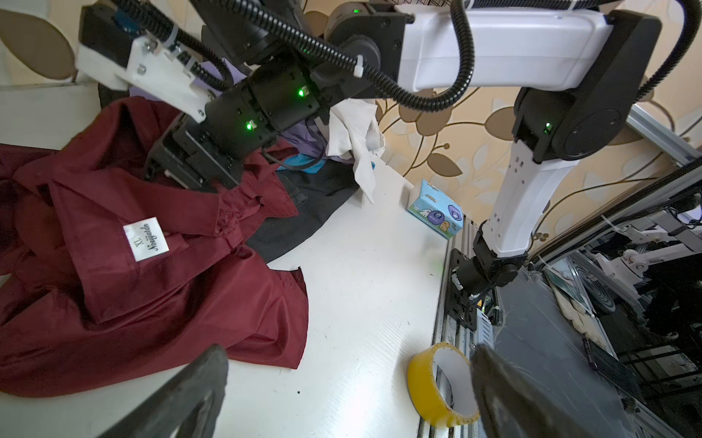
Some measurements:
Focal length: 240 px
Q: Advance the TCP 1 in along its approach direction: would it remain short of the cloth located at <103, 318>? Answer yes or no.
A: yes
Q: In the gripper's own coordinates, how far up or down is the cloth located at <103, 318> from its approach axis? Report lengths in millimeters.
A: down: 79 mm
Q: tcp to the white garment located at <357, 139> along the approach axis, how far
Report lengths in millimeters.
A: ~409 mm
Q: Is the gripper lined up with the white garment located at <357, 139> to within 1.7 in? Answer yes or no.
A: yes
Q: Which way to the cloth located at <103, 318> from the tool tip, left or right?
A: left
